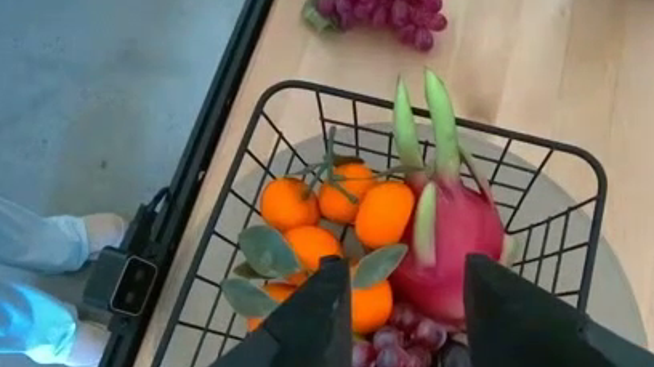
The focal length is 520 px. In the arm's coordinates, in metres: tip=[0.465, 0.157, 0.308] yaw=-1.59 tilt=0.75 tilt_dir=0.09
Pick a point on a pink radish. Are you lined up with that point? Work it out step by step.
Pink radish: pixel (451, 236)
Going straight down, the gripper lands at: (398, 358)
Error right in the image ~ 0.035 m
Error up in the image ~ 0.074 m
Image right, in the arm's axes = (cos(yaw), sin(yaw)) = (cos(-1.59), sin(-1.59)) = (-0.019, -1.000)
Image up, in the arm's axes = (-sin(yaw), cos(yaw)) = (1.000, -0.019)
Move = error right * image right + error up * image up = 0.035 * (-0.019, -1.000) + 0.074 * (1.000, -0.019) = (0.073, -0.036) m
Goal = tip + move = (0.465, 0.157) + (0.073, -0.036) = (0.538, 0.121) m
Distance to move = sqrt(0.073**2 + (-0.036)**2) = 0.081 m
Lined up (within 0.02 m)? 0.081 >= 0.02, so no
